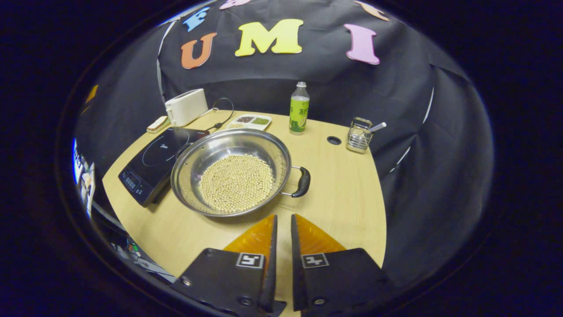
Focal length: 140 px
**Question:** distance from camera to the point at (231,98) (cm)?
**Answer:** 72.1 centimeters

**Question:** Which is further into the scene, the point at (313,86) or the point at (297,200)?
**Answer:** the point at (313,86)

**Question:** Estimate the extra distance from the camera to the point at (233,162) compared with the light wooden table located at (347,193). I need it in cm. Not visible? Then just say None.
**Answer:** 5.6 centimeters

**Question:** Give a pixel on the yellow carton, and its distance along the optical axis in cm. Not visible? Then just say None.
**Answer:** None

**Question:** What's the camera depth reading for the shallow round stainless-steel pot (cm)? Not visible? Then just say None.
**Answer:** 34.2 centimeters

